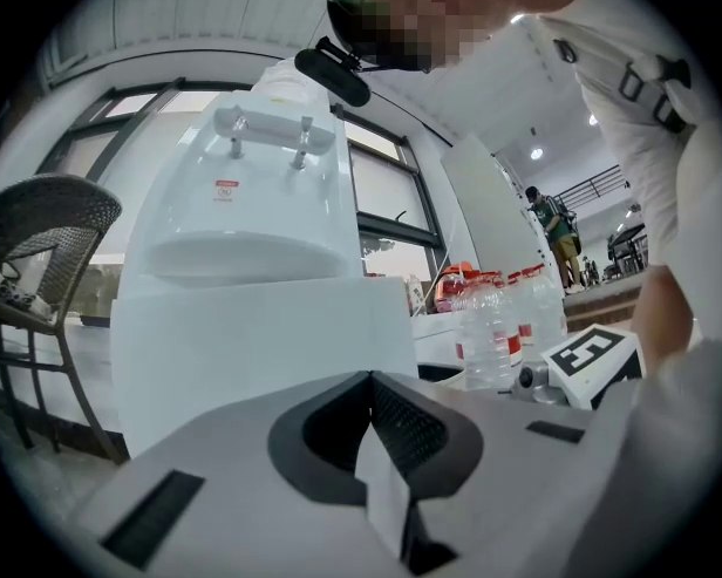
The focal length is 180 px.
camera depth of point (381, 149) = 1.660 meters
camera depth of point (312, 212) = 0.258 meters
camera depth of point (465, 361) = 0.563 meters
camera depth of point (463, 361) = 0.566 meters
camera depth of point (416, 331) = 0.694 meters
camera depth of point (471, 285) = 0.626 meters
